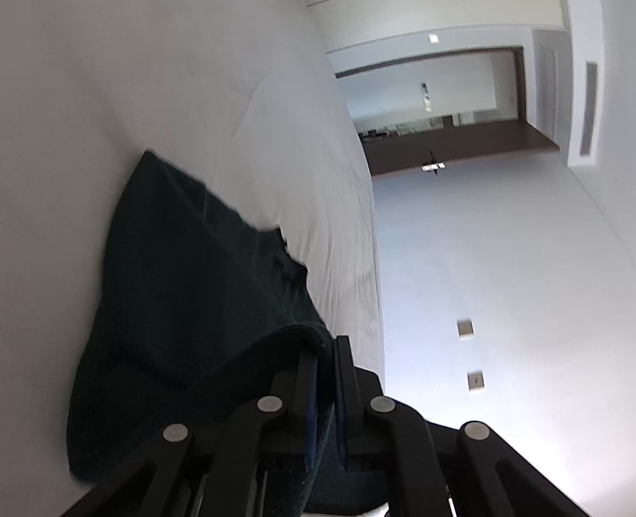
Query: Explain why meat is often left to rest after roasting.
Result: Resting lets the juices settle back into the meat, so less is lost when it is cut.
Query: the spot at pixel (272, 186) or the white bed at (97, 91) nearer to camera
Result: The white bed at (97, 91).
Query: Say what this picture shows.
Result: A black gripper is holding part of a dark green garment that lies on a white, sheet-covered surface in a white-walled room.
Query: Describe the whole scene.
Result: The view is tilted sideways, with a white sheet-covered surface on the left and a pale wall on the right. A dark green piece of clothing lies on the sheet, with part of it caught between the black jaws of a gripper. In the background, there is a dark-framed opening in the wall and a couple of small square fittings.
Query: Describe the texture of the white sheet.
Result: The sheet is plain, with soft wrinkles and creases.
